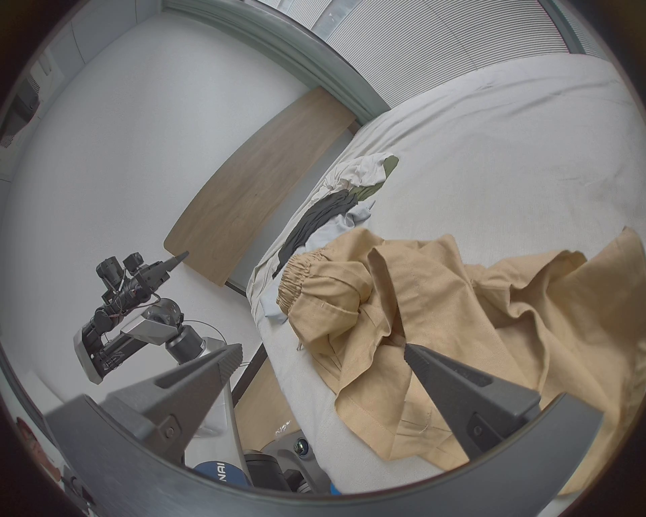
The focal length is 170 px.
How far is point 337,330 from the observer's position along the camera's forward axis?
0.189m

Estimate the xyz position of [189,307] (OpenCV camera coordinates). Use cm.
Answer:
(-76.1, 27.1, 83.4)

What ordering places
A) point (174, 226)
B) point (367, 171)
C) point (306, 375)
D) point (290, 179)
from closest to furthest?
point (306, 375), point (367, 171), point (174, 226), point (290, 179)

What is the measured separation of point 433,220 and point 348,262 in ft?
0.540

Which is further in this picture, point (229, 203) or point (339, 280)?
point (229, 203)

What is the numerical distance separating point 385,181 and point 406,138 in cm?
22.7

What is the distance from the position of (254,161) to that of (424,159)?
871 millimetres

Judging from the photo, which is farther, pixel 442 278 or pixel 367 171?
pixel 367 171

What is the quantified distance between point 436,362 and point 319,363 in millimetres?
212

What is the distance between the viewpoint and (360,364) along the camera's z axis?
0.514ft

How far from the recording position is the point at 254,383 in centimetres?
104.4

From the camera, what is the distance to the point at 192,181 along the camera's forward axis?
0.776 m

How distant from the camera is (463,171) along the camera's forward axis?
23.4 cm

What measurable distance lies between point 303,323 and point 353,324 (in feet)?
0.187

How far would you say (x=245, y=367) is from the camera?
105.1cm

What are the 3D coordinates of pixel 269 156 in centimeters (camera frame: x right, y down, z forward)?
(-30.5, -59.5, 89.3)

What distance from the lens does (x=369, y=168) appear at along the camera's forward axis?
0.472m

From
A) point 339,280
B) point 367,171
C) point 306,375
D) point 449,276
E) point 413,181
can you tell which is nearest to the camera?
point 449,276

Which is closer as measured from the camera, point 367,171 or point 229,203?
point 367,171

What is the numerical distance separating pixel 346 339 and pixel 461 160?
37.5 cm

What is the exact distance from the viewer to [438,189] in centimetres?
26.5

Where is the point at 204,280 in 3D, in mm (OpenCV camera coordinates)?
(-669, 117, 870)

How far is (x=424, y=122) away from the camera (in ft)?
1.409
